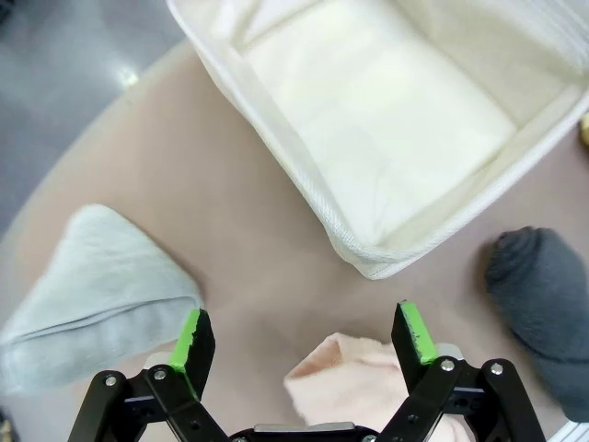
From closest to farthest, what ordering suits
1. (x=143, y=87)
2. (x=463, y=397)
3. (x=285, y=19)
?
(x=463, y=397) → (x=285, y=19) → (x=143, y=87)

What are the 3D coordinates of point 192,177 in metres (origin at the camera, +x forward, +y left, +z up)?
(0.324, 0.102, 0.048)

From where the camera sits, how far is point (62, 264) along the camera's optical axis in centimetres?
20.9

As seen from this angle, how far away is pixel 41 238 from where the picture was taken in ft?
1.20

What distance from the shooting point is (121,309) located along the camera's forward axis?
0.20 m

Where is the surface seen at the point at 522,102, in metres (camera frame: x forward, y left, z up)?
(0.231, -0.201, 0.107)

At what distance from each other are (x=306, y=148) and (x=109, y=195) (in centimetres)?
23.1

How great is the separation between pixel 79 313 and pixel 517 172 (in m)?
0.26

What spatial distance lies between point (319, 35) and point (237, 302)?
0.917 feet

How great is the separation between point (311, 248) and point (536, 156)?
0.20 m

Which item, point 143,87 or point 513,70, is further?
point 143,87

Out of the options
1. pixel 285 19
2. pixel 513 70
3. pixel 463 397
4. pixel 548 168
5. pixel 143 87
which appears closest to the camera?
pixel 463 397

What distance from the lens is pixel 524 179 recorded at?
0.26 m

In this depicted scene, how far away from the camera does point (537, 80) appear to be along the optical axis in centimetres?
19.4

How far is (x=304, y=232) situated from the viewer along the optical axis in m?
0.30

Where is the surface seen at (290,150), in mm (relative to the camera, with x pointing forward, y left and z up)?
(170, 2, 38)

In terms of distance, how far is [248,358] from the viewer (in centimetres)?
29.3

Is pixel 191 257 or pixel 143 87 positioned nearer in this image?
pixel 191 257

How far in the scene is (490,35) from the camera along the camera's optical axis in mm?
205

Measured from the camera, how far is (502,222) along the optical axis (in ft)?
0.86

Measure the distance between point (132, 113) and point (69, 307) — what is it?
26.4 centimetres

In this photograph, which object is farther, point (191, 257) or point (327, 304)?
point (191, 257)

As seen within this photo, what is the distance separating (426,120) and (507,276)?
156 mm
